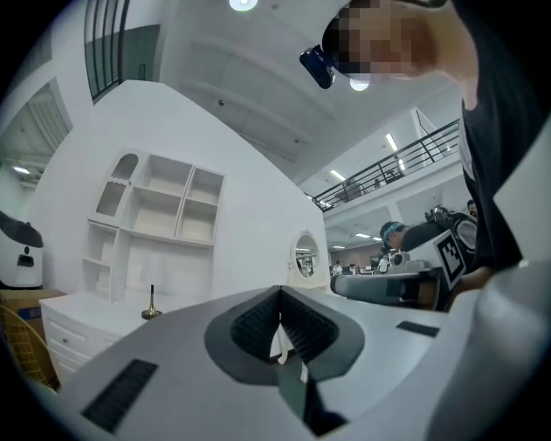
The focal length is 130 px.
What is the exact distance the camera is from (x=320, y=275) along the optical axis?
1734mm

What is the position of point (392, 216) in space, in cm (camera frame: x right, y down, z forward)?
(292.7, -10.5, 263.8)

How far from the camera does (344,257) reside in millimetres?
7152

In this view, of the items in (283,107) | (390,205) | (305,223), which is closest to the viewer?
(305,223)

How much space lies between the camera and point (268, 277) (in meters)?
1.33

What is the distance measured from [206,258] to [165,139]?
1389 mm

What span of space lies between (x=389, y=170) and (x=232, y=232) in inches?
175.36

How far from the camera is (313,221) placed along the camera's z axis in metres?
2.07

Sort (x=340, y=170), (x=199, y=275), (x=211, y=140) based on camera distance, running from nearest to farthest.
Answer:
(x=199, y=275), (x=211, y=140), (x=340, y=170)

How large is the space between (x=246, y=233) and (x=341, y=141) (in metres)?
5.11

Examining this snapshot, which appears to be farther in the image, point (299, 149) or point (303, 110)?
point (299, 149)

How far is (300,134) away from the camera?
4832 mm

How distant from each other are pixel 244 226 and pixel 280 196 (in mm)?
722

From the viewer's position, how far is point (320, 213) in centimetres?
224.6

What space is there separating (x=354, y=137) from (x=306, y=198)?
3.91 meters

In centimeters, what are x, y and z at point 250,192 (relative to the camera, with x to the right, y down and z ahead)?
(-29.9, -33.0, 151.8)

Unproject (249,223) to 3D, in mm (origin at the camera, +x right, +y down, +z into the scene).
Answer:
(-280, 28, 1391)

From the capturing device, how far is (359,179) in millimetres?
3833

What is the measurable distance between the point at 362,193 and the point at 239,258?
4.25 m

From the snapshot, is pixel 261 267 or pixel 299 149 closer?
pixel 261 267

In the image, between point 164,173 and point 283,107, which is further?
point 283,107

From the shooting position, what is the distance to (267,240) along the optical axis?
1458 mm

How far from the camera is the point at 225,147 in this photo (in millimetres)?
1516
